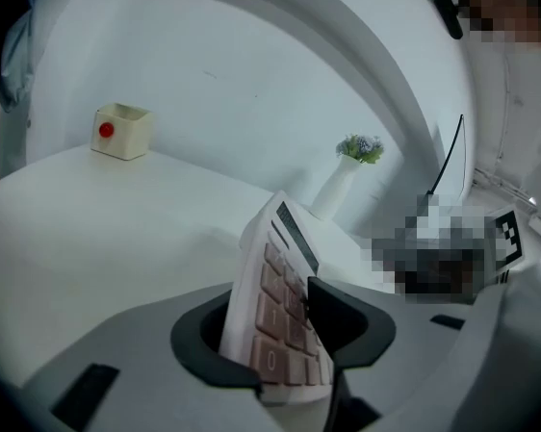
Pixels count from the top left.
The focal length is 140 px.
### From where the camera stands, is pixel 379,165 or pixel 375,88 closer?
pixel 375,88

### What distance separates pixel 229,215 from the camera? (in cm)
27.7cm

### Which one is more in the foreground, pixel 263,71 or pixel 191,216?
pixel 191,216

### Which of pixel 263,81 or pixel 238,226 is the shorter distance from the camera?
pixel 238,226

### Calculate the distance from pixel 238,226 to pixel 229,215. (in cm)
3.3cm

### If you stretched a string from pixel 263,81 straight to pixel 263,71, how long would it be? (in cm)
3.6cm

